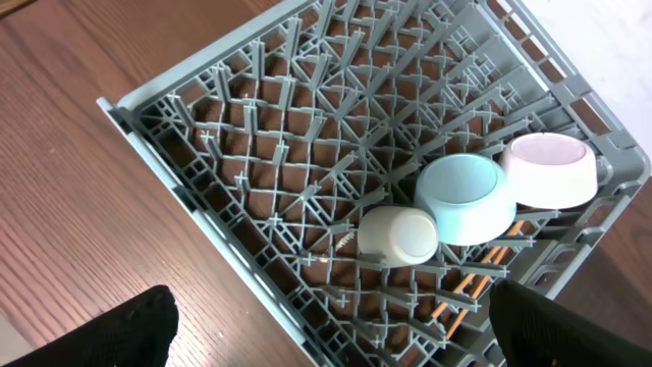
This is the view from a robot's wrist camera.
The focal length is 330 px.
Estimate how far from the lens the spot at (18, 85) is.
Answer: Approximately 15.3 in.
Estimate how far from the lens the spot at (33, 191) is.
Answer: Approximately 14.7 in.
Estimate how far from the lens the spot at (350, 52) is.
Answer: Approximately 17.9 in.
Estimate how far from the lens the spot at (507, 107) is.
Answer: Approximately 20.0 in.
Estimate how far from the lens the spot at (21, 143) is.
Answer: Approximately 15.0 in.
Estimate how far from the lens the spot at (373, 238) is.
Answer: Approximately 14.8 in.
